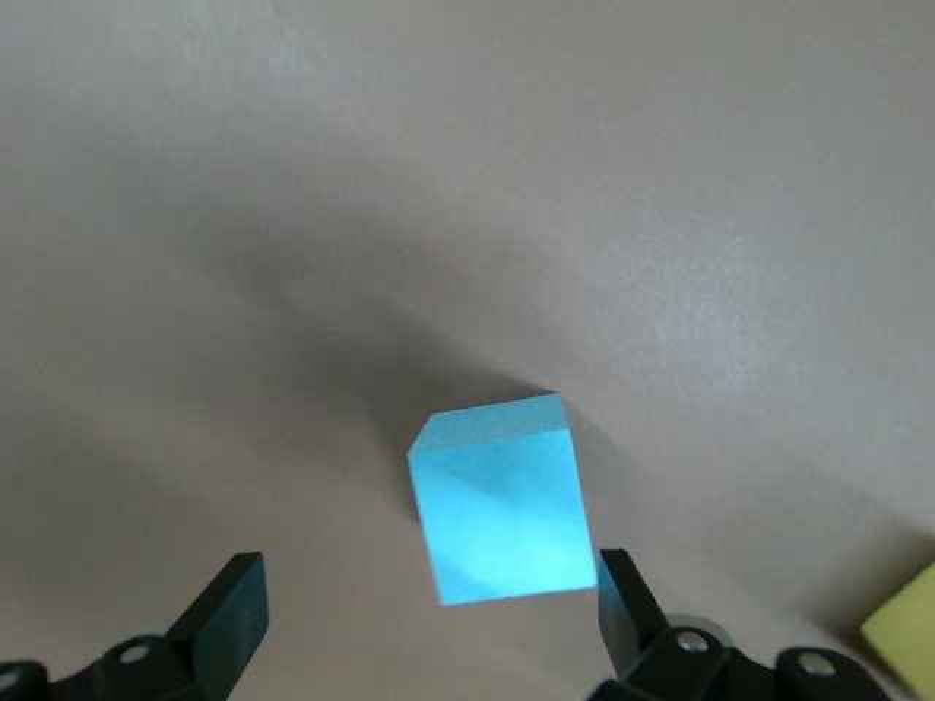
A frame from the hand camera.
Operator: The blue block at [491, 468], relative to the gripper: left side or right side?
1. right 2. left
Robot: 1
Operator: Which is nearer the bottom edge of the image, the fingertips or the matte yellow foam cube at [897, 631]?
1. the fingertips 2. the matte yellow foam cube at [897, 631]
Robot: 2
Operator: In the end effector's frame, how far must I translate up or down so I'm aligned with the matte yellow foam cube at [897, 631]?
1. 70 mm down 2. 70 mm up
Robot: 1
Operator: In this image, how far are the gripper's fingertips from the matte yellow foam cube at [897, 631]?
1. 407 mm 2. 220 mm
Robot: 2
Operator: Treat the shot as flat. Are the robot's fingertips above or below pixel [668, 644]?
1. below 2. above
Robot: 2
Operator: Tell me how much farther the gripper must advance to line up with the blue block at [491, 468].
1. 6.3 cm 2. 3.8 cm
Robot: 2
